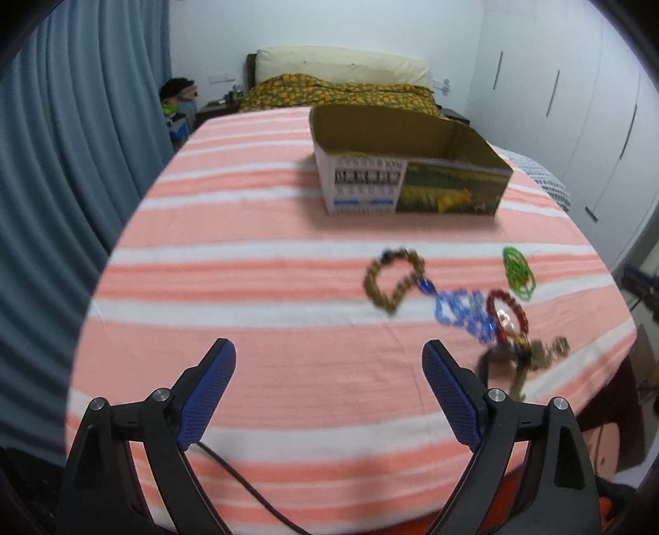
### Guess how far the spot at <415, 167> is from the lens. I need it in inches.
10.2 in

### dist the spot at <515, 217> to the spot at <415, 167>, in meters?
0.241 m

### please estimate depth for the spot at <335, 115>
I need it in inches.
14.5 in

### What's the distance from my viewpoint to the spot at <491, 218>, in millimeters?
331 mm

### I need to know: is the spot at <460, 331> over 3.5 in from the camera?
yes

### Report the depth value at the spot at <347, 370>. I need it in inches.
7.3 in

